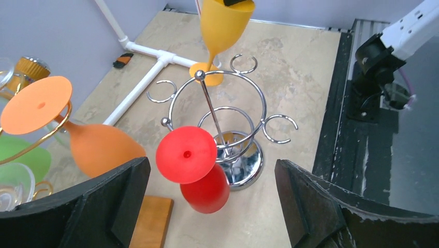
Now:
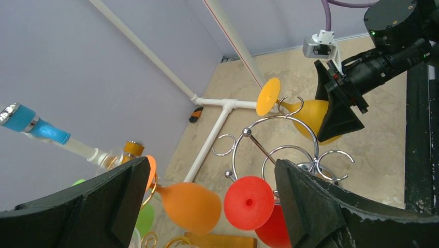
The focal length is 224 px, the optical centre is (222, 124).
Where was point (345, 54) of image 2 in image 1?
[290, 39]
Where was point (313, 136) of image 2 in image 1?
[259, 100]
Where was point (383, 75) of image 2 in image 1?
moved
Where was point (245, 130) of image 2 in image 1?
[198, 73]
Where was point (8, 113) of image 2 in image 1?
out of view
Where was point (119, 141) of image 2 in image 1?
[4, 63]
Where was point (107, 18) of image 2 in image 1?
out of view
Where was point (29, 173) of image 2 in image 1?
out of view
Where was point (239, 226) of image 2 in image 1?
[172, 178]
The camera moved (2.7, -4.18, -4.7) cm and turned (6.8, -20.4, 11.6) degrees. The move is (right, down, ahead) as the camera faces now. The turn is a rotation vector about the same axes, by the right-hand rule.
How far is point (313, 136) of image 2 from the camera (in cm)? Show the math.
Same point in image 1: (259, 100)
Lens distortion: small
Without the rotation = (259, 100) rotated by (-6.8, 20.4, -11.6) degrees = (345, 109)
Shift in x = 345 − 313 = 32 px
Pixels from centre = 345 − 222 = 123 px
Depth = (focal length × move right − pixels from centre × move ahead) ÷ shift = (224 × 2.7 − 123 × (-4.7)) ÷ 32 = (604.8 − (-578.1)) ÷ 32 = 1182.9 ÷ 32 = 37.0 cm
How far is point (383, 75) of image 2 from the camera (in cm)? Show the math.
Same point in image 1: it moved, so can't triangulate
Estimated depth ≈ 34.6 cm
